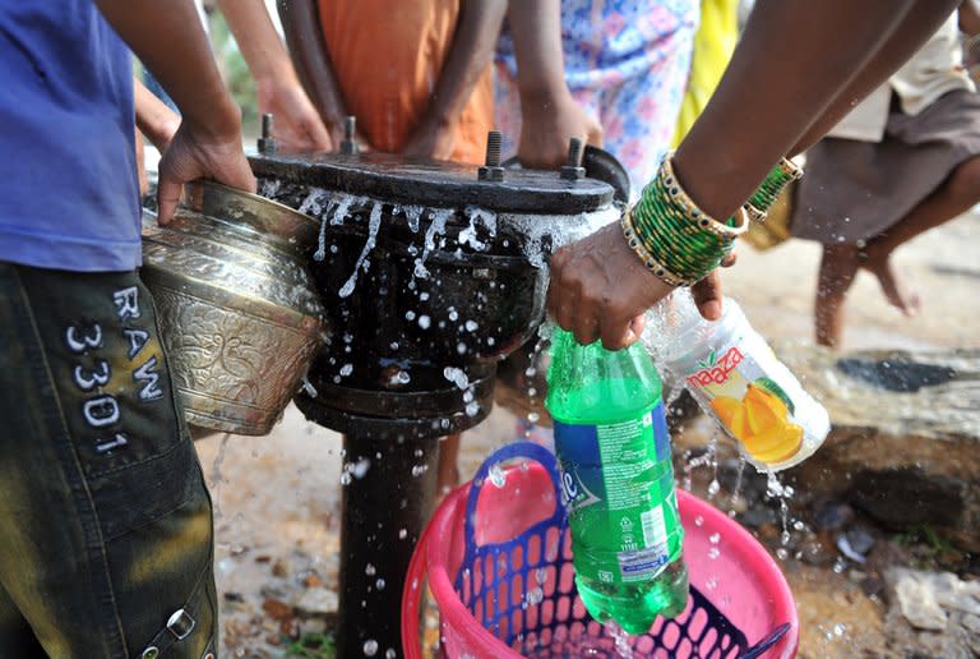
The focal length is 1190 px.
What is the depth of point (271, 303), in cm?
86.8
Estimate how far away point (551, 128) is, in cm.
122.7
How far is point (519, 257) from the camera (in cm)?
90.5
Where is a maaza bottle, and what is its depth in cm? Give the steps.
Pixel: (738, 381)
Edges: (659, 305), (812, 454)
Size in pixels = sqrt((812 - 659)^2 + (454 - 305)^2) = 214 px
True size ≈ 17.8 cm
Depth = focal length * true size / size in pixels = 1190 * 17.8 / 214 = 99.0 cm
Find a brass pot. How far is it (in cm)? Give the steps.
Pixel: (234, 305)
Edges: (221, 185), (249, 433)
Size in pixels = sqrt((249 - 221)^2 + (433 - 185)^2) = 250 px
True size ≈ 18.3 cm
Depth = focal length * true size / size in pixels = 1190 * 18.3 / 250 = 87.1 cm
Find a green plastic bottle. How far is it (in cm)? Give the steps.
Pixel: (618, 482)
Edges: (592, 344), (643, 630)
Size in pixels = sqrt((643 - 592)^2 + (630 - 344)^2) = 291 px
True size ≈ 22.9 cm
Depth = focal length * true size / size in pixels = 1190 * 22.9 / 291 = 93.6 cm
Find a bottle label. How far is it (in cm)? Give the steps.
Pixel: (620, 497)
Edges: (611, 424), (631, 581)
Size in pixels = sqrt((631 - 611)^2 + (581 - 424)^2) = 158 px
True size ≈ 12.3 cm
Depth = focal length * true size / size in pixels = 1190 * 12.3 / 158 = 92.6 cm
